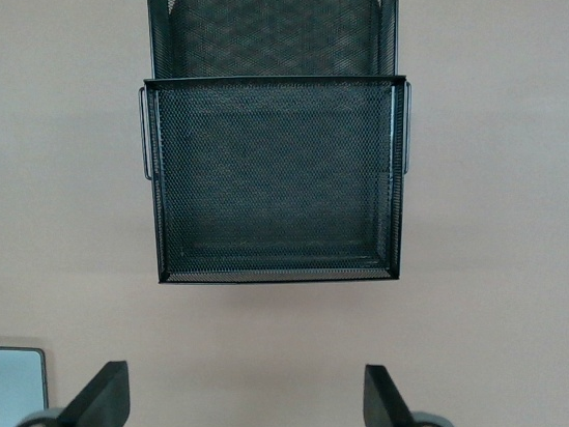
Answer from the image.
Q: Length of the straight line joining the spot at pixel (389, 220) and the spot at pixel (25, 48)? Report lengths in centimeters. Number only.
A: 50.2
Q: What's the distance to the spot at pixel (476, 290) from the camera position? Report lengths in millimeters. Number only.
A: 575
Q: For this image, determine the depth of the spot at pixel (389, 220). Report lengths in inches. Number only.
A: 16.7
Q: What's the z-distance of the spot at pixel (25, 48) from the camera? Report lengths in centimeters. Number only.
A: 51.1
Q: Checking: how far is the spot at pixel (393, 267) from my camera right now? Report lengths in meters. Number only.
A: 0.418
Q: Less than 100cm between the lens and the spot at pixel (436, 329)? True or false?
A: true
